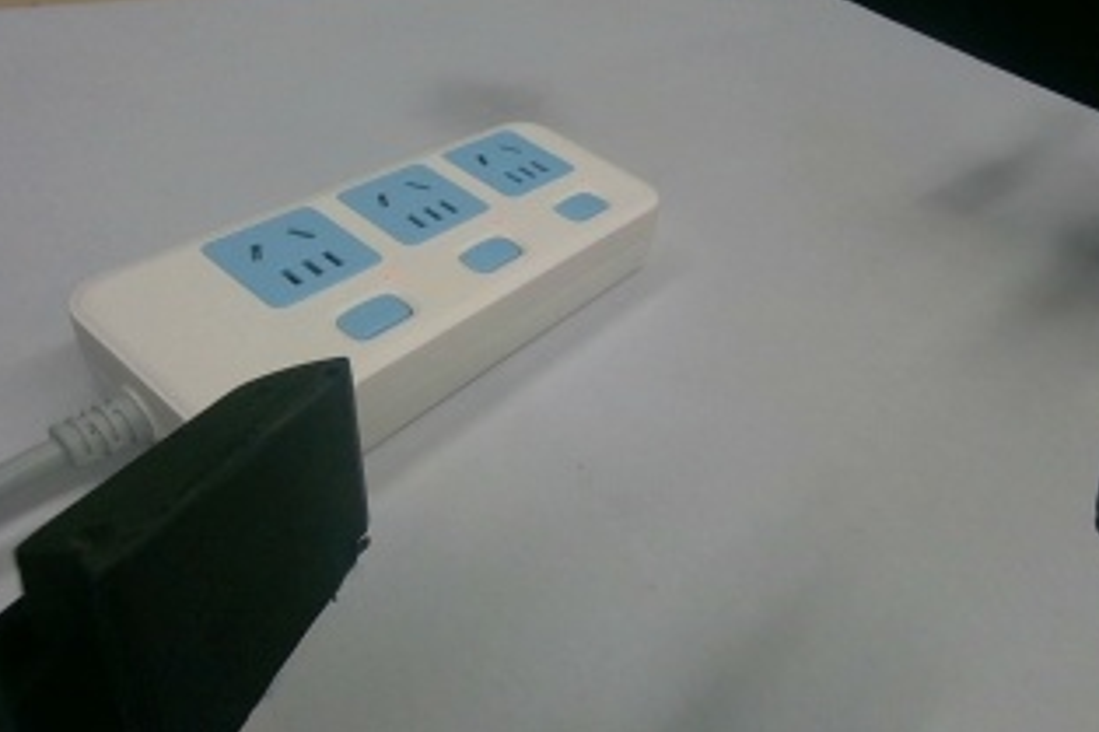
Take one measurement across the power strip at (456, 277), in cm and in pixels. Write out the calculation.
Actual size ≈ 15.9 cm
Edge pixels: (138, 397), (656, 203)
Apparent size = √((656 − 138)² + (397 − 203)²) = 553 px
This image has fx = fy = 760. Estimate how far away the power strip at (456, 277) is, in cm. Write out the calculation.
Distance = focal length × actual size / apparent size = 760 × 15.9 / 553 = 21.9 cm
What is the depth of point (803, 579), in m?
0.192
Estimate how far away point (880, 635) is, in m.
0.184
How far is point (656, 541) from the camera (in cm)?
19.2
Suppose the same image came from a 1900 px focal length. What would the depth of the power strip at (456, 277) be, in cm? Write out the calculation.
Distance = focal length × actual size / apparent size = 1900 × 15.9 / 553 = 54.6 cm
